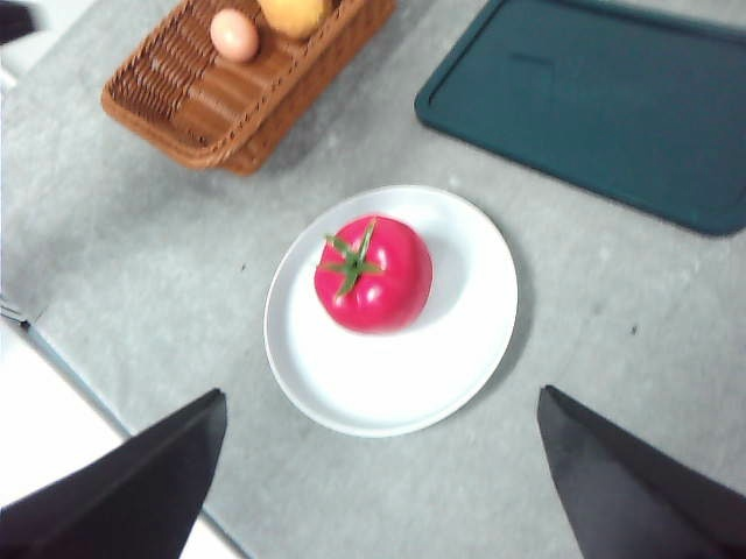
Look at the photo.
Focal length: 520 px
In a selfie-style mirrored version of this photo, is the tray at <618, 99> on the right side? no
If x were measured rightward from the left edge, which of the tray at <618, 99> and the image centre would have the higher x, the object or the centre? the object
